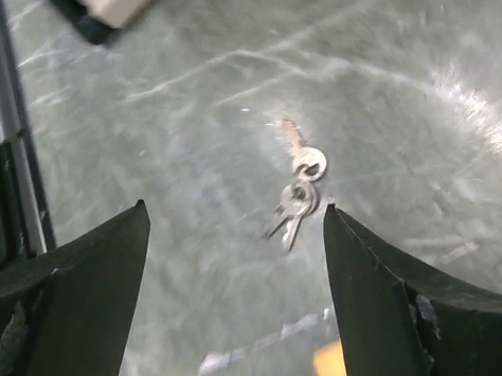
1. Relative to my fingertips, how far to the side is the key near <308, 158> in cm?
Probably 3.7 cm right.
2. How far does the arm still need to advance before the fingertips are even with the key near <308, 158> in cm?
6.9 cm forward.
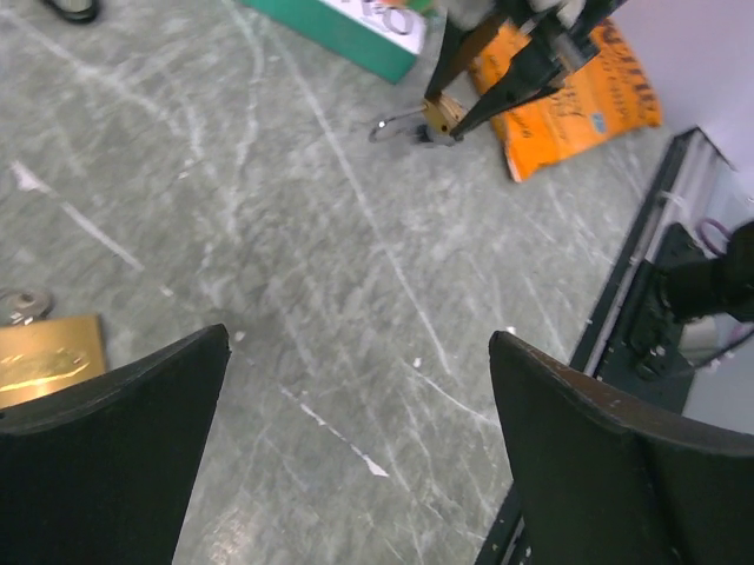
3. Relative to my fingertips, how far to the side is the green box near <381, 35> in cm?
Probably 0.6 cm right.
4. How far does the arm still need to advance before the fingertips are even with the green box in cm?
32.4 cm forward.
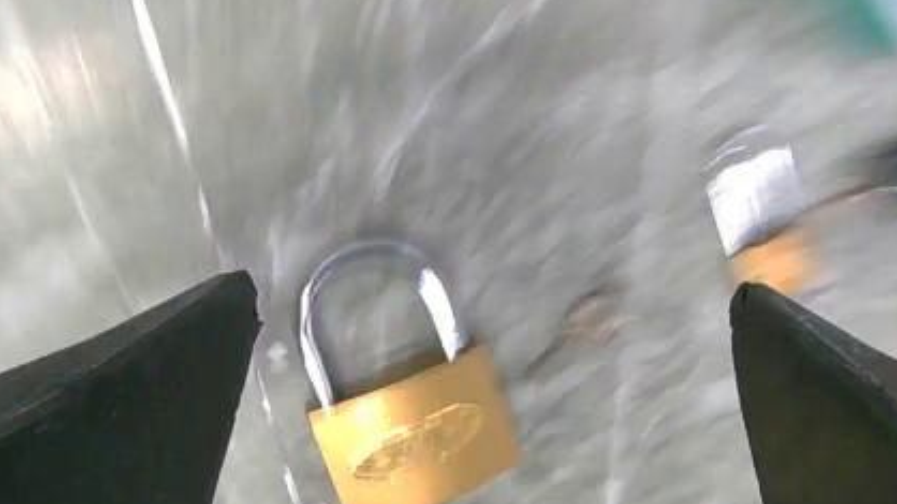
5. Relative to my fingertips, how far to the side is the brass padlock near <410, 445> in cm?
Probably 3.6 cm left.
6. How far does the arm still need to advance before the fingertips are even with the brass padlock near <410, 445> in cm?
4.2 cm forward.
